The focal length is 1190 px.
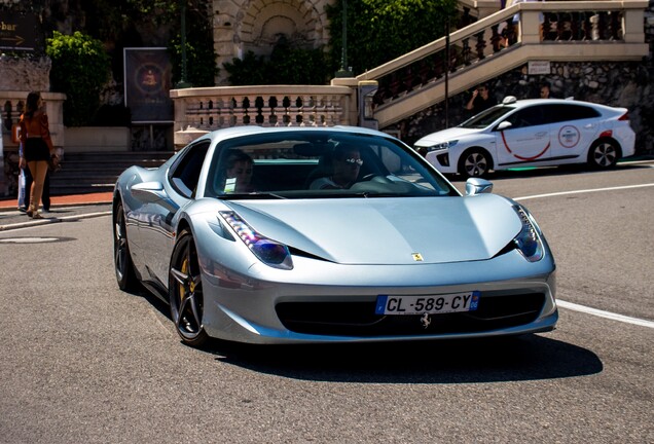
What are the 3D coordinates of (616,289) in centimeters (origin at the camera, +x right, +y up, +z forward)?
(226, -53, 929)

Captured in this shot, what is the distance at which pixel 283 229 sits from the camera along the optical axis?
6309 millimetres

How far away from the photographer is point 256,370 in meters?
6.10

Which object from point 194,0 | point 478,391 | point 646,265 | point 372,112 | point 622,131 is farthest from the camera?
point 194,0

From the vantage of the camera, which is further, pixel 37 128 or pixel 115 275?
pixel 37 128

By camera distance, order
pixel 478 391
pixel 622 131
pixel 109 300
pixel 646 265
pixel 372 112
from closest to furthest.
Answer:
pixel 478 391 < pixel 109 300 < pixel 646 265 < pixel 622 131 < pixel 372 112

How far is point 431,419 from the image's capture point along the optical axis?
5.06 meters

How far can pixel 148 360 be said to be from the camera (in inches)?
252

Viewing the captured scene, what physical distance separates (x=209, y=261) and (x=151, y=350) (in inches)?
27.8

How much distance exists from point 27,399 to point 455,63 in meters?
24.2

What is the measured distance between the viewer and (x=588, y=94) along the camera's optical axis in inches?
1119

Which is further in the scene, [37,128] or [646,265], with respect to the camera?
[37,128]

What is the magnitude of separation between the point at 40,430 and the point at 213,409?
758mm

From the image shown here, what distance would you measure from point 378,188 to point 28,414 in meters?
2.86

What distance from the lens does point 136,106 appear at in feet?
102

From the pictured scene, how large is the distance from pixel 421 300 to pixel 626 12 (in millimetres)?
23788

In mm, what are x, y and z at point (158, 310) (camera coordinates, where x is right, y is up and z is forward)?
(-1156, -612, 8172)

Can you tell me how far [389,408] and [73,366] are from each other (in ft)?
6.26

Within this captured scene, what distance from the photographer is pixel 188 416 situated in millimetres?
5160

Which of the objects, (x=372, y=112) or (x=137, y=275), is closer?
(x=137, y=275)

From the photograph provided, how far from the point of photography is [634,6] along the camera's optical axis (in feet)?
91.8

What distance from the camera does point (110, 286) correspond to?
9477mm

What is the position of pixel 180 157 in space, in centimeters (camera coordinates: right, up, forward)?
(-103, 45, 835)
